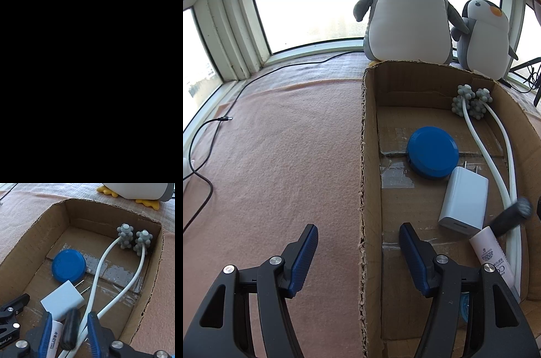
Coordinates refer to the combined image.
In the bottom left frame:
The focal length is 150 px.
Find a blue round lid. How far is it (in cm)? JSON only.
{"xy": [68, 266], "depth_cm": 20.6}
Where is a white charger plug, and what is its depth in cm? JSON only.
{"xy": [64, 301], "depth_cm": 18.0}
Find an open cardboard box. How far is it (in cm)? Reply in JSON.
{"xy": [153, 279], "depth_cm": 13.6}
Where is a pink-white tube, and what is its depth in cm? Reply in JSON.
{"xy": [55, 339], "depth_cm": 15.9}
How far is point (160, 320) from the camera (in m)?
0.168
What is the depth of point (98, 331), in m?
0.091
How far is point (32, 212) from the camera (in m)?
0.315
